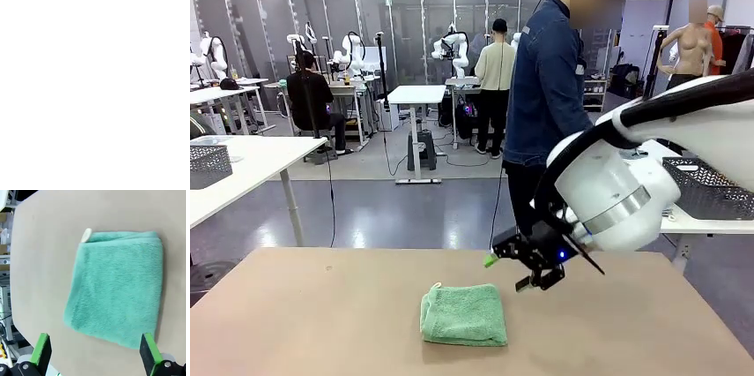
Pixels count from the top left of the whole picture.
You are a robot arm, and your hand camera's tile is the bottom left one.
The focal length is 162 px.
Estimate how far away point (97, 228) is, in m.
0.30
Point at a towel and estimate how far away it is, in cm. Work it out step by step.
Pixel: (116, 288)
Edge pixels: (106, 340), (128, 231)
Size in pixels = √((128 - 106)² + (340 - 231)²) = 111 px
Physical size ≈ 19.4 cm
Depth = focal length · physical size / size in pixels = 162 · 19.4 / 111 = 28.3 cm
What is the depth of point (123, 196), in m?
0.25
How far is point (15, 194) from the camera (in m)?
1.09
